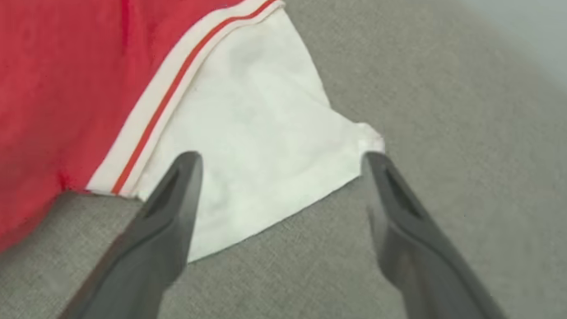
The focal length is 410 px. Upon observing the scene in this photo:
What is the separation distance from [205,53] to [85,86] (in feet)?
0.213

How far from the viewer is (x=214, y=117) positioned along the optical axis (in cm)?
21.4

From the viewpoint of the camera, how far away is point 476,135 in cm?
28.2

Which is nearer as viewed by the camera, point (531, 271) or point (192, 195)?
point (192, 195)

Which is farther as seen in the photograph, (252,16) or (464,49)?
(464,49)

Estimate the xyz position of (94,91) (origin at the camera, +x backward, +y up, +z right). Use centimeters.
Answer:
(-18.3, 3.2, -8.8)

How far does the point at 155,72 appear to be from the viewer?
20.5 cm

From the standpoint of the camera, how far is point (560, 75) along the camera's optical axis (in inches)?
19.13

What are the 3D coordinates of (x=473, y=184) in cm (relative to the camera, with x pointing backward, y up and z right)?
(-26.4, -1.6, 12.4)

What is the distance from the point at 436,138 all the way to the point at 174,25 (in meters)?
0.179

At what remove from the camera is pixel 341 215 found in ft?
0.743

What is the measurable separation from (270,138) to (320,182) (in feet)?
0.119

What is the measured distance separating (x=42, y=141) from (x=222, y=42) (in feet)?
0.352

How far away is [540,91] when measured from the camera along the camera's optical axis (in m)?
0.334

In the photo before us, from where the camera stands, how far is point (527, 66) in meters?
0.344

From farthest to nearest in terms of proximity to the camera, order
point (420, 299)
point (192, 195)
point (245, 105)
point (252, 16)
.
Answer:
point (252, 16) → point (245, 105) → point (192, 195) → point (420, 299)

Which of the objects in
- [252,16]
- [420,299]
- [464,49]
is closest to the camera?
[420,299]

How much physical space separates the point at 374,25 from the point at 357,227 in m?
0.151

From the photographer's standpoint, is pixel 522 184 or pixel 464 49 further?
pixel 464 49

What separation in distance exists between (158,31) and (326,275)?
0.156 m

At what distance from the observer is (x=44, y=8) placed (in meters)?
0.178

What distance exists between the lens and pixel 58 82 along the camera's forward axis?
6.69 inches

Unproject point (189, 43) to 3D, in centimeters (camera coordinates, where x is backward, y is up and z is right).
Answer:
(-21.4, 6.3, -5.1)
